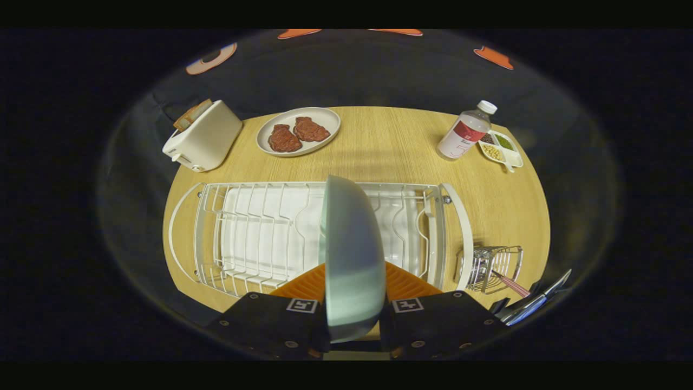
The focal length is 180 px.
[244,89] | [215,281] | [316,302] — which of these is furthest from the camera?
[244,89]

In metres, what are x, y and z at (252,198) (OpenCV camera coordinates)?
(-0.203, -0.008, 0.323)

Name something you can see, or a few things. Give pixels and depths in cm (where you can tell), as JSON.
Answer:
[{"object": "basket", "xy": [490, 265]}, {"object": "white dish rack", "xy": [260, 233], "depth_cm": 30.2}, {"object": "plate", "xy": [352, 254]}]

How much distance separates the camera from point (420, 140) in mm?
346

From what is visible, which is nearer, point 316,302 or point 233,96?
point 316,302

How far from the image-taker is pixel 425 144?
34.3 cm

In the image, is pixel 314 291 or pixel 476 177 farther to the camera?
pixel 476 177

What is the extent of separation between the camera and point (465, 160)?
1.071 ft

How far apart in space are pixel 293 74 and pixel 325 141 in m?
0.290

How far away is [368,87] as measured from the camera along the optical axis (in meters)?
0.397

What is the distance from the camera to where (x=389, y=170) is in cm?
33.3

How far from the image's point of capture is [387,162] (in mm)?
338

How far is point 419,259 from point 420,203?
0.113m

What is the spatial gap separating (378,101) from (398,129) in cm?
16.6

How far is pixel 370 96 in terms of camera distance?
0.421 m

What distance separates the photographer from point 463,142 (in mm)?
253

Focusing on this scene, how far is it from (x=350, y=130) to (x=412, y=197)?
0.216m

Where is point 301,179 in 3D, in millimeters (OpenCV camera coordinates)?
(-99, -51, 336)
